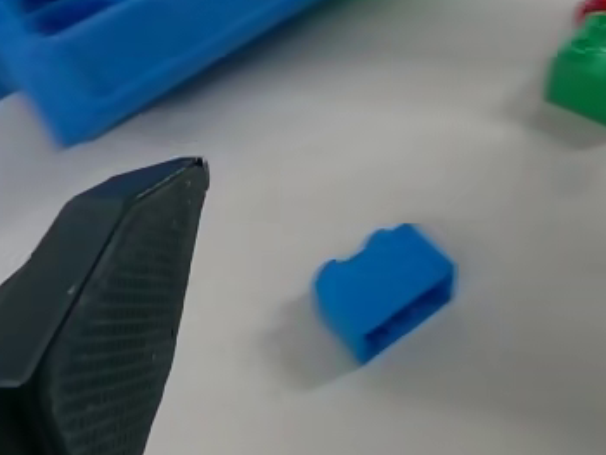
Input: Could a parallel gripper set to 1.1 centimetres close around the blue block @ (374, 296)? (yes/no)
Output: no
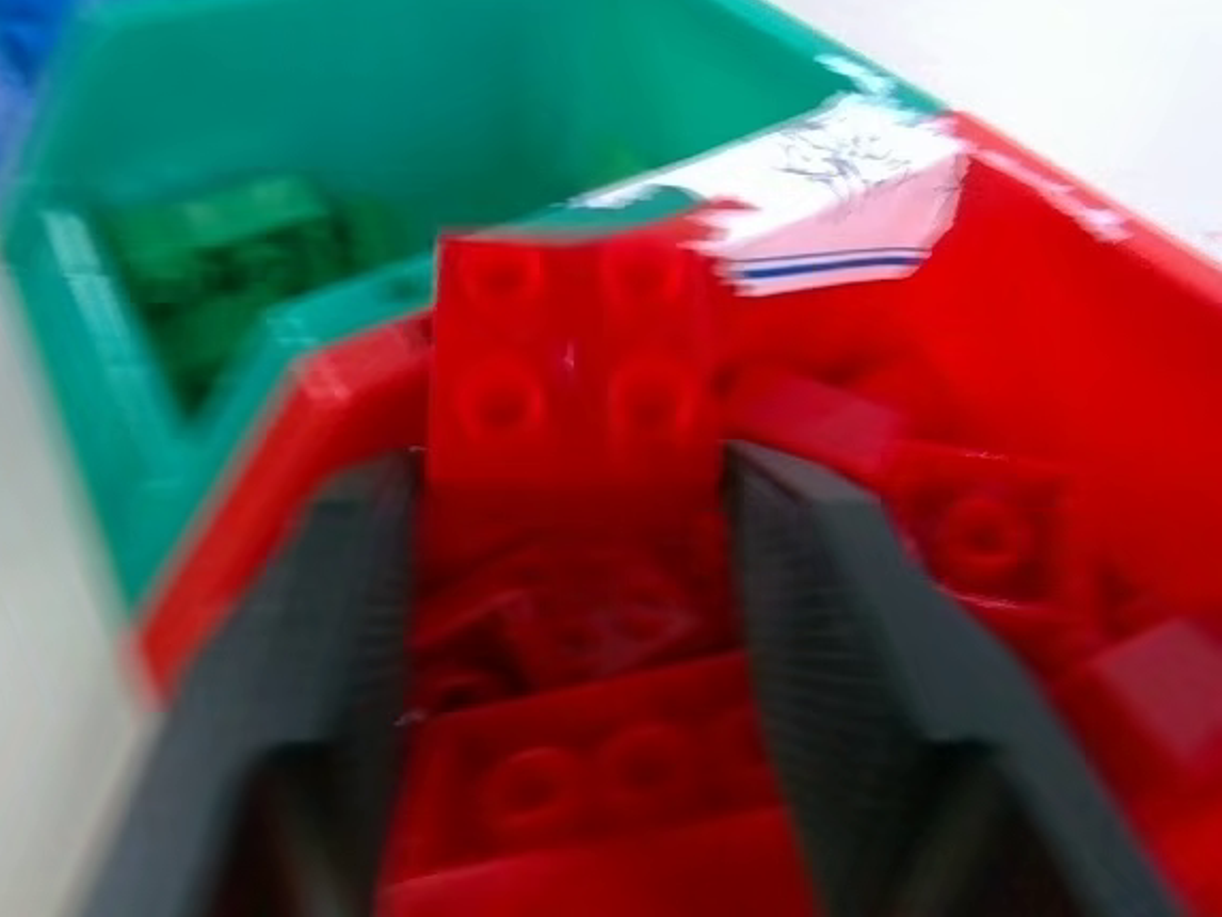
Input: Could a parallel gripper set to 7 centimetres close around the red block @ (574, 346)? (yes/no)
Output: yes
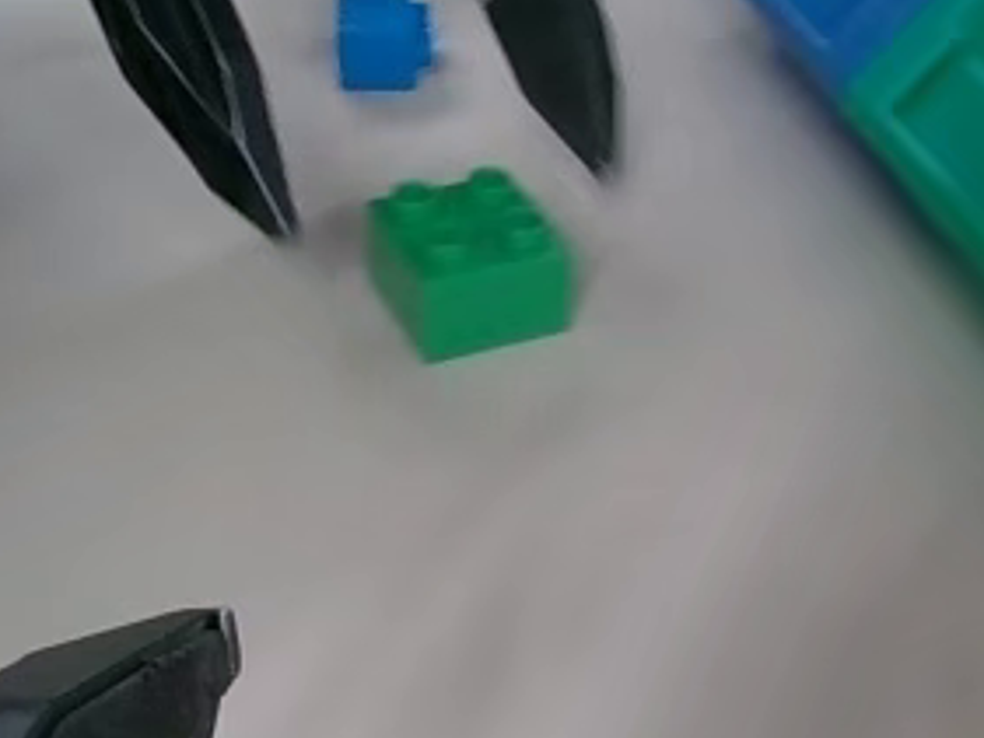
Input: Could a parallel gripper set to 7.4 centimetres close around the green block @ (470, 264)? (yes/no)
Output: yes
